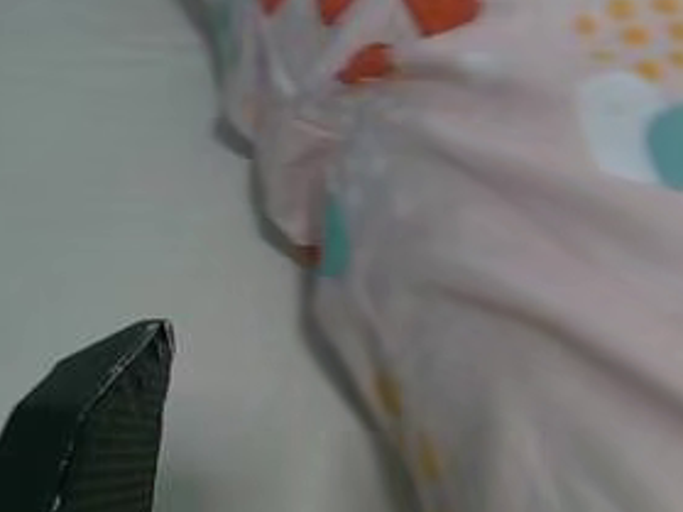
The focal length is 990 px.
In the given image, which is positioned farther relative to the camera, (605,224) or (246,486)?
(246,486)

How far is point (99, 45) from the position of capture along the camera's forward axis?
1.528 ft

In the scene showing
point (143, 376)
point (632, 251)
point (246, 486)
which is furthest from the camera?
point (246, 486)

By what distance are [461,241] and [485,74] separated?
0.05 m

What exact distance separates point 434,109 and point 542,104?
1.27 inches

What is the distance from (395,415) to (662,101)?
118mm

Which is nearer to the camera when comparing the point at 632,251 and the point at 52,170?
the point at 632,251

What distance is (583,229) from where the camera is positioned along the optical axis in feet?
0.81

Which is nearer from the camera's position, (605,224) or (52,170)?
(605,224)

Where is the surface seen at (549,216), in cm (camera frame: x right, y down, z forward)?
(5.3, -1.0, 25.1)

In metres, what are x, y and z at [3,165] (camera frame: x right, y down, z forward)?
(-0.143, -0.039, 0.428)

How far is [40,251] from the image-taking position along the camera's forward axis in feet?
1.31

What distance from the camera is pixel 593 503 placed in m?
0.23

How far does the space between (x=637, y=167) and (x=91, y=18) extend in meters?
0.32

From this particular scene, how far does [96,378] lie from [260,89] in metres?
0.27

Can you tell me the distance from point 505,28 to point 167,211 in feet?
0.58

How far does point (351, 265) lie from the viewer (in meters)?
0.30

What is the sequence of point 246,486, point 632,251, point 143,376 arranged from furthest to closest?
point 246,486 → point 632,251 → point 143,376

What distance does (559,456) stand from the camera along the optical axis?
237 millimetres

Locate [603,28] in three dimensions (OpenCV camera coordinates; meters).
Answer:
(0.071, -0.062, 0.266)

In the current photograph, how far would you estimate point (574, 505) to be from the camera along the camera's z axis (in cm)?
23.2

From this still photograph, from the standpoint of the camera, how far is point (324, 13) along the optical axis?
320mm

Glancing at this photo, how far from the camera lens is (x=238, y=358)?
1.186 feet
